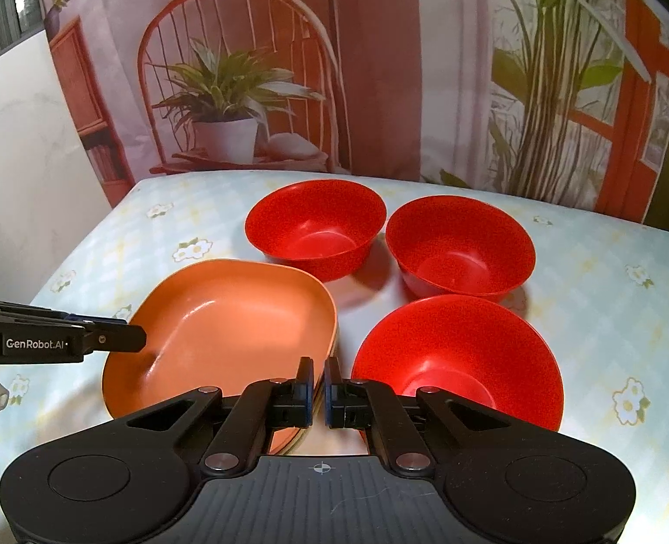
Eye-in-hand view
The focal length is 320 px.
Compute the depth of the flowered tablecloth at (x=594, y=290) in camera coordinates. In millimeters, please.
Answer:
Around 236 mm
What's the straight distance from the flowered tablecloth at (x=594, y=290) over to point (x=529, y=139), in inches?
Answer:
Around 9.0 in
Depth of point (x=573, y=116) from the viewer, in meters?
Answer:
Around 0.302 m
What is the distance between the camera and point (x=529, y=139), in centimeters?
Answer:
Around 35.5 cm
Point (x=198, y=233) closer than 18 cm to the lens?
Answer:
Nope
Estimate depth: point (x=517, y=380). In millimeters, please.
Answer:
Around 164 mm
